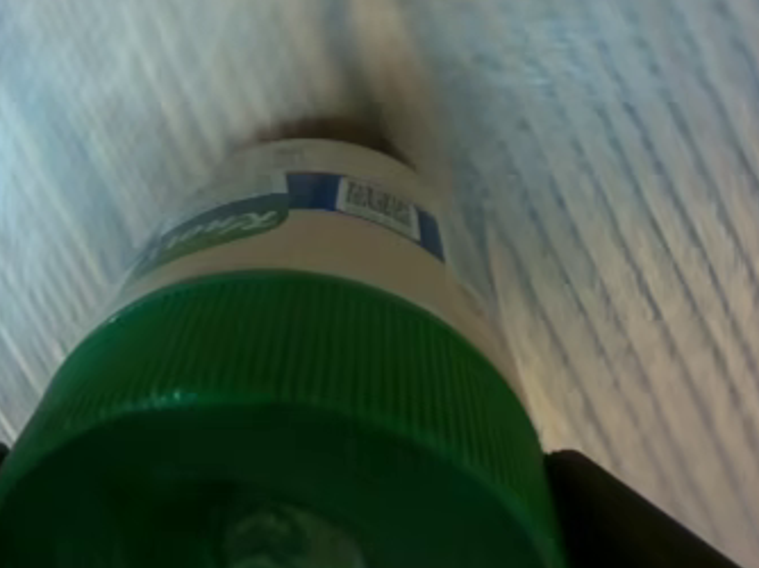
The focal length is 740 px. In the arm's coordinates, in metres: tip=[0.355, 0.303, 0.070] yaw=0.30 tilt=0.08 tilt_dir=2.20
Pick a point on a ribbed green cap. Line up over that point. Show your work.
Ribbed green cap: pixel (273, 387)
Going straight down, the gripper lands at: (309, 256)
Offset right in the picture ≈ -0.002 m
Offset up in the picture ≈ 0.029 m (measured in the arm's xy plane; from this camera angle, the point appears below the landing spot)
Picture right, in the arm's axes = (cos(yaw), sin(yaw)) = (cos(0.30), sin(0.30)) = (0.955, 0.296)
Picture up, in the arm's axes = (-sin(yaw), cos(yaw)) = (-0.296, 0.955)
Move = offset right · picture right + offset up · picture up = -0.002 · (0.955, 0.296) + 0.029 · (-0.296, 0.955) = (-0.010, 0.027) m
Goal = tip + move = (0.355, 0.303) + (-0.010, 0.027) = (0.345, 0.330) m
Length of the move = √((-0.010)² + 0.027²) = 0.029 m
Already lined up (within 0.02 m)? 0.029 ≥ 0.02, so no
